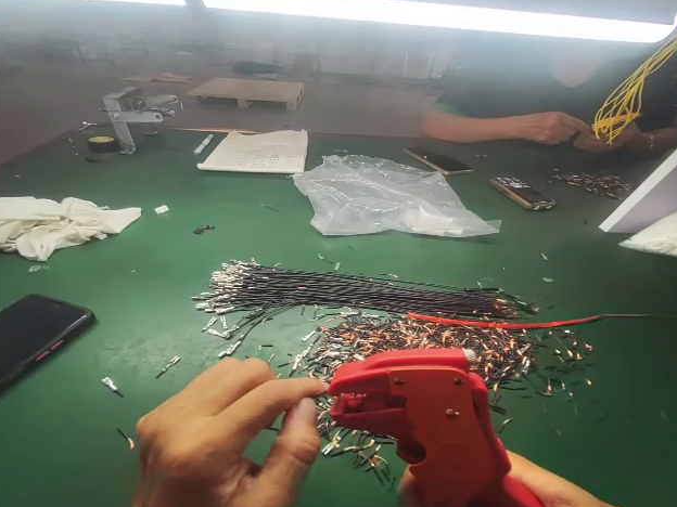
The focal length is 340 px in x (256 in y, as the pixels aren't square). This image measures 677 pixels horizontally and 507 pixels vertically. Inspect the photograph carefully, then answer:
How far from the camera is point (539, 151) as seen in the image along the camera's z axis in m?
0.814

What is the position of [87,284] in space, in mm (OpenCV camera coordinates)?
(-263, 43, 359)

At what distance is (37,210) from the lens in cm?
38.8

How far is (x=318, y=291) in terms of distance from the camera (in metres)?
0.360

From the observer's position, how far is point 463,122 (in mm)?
786

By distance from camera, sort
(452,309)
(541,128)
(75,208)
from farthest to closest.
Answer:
1. (541,128)
2. (75,208)
3. (452,309)

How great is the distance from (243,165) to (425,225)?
0.364 m

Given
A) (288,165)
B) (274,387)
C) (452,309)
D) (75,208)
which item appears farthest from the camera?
(288,165)

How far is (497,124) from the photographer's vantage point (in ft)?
2.429

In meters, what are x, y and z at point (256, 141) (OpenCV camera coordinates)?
(-0.176, -0.321, 0.719)

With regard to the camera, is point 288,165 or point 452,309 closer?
point 452,309

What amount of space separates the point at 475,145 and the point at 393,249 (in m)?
0.602

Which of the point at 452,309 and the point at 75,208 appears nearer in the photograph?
the point at 452,309

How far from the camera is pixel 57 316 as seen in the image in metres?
0.310

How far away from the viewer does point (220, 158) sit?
630 millimetres

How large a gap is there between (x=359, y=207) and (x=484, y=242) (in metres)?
0.189

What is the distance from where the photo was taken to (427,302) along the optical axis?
0.359 m

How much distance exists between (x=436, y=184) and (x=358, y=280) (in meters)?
0.333

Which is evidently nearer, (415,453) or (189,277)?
(415,453)

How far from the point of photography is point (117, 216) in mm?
451

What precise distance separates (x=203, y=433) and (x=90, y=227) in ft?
1.266

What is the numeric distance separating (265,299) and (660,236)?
0.540 metres

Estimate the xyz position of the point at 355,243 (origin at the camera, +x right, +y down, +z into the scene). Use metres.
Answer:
(0.023, -0.019, 0.459)
